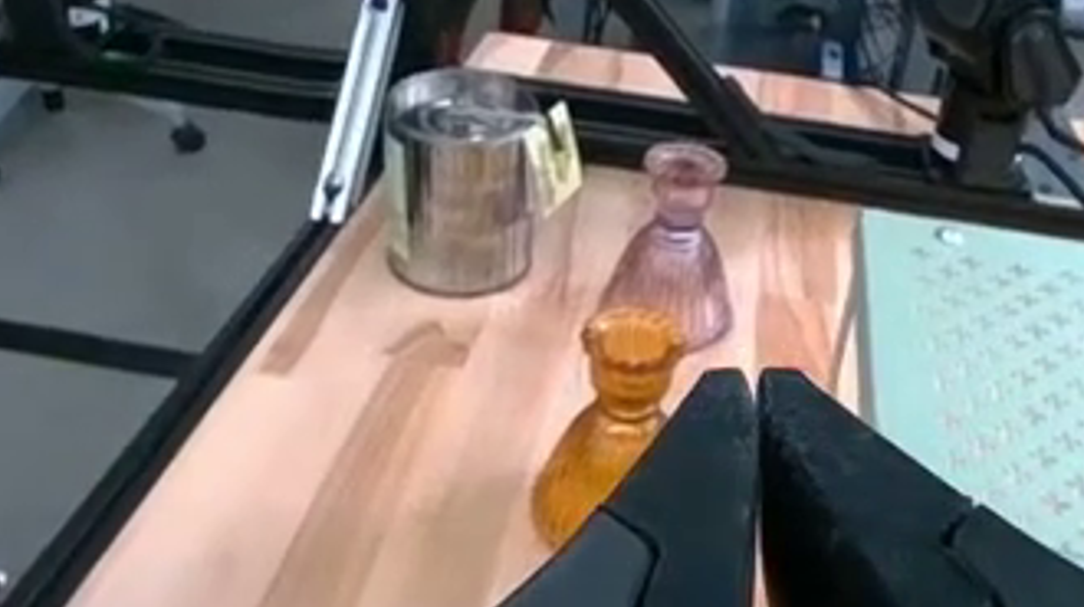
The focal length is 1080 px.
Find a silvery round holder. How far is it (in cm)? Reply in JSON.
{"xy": [464, 116], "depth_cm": 52.5}
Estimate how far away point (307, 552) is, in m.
0.41
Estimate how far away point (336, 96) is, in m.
0.67
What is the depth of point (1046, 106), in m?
0.64
